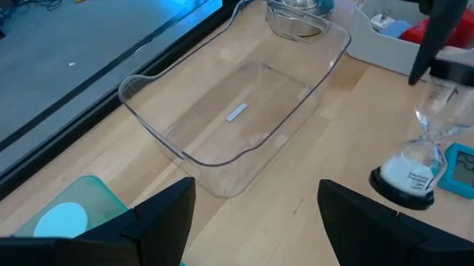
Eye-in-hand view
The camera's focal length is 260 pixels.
**After spinning the image half a turn, is the hourglass at <404, 180> on the right-hand side?**
No

**When laying out callouts, which side of the hourglass at <404, 180>, left or right, is nearer the gripper?**
Left

**With respect to the blue clock at <460, 180>, does a leftward slide of the gripper in the camera image move it toward it or away from it?**
Away from it

